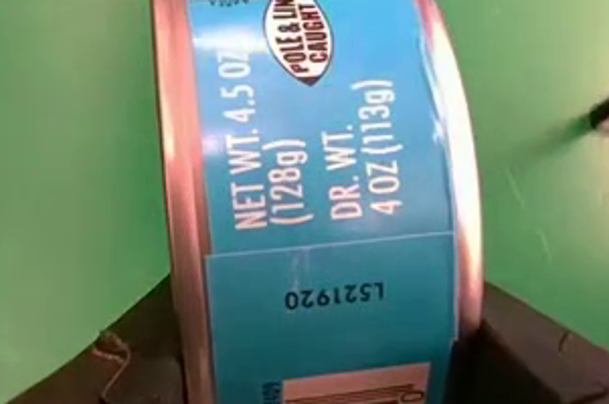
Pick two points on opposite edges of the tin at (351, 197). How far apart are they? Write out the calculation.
Physical span ≈ 3.3 cm
Opposite edges: (167, 211), (478, 188)
Apparent span = √((478 - 167)² + (211 - 188)²) = 312 px
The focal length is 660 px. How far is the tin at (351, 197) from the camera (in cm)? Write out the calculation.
Depth = focal length · physical span / apparent span = 660 · 3.3 / 312 = 7.0 cm
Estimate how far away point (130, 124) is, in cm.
28.2
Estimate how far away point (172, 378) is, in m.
0.066
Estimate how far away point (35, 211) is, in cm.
25.8
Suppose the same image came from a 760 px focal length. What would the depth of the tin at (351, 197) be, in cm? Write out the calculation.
Depth = focal length · physical span / apparent span = 760 · 3.3 / 312 = 8.0 cm
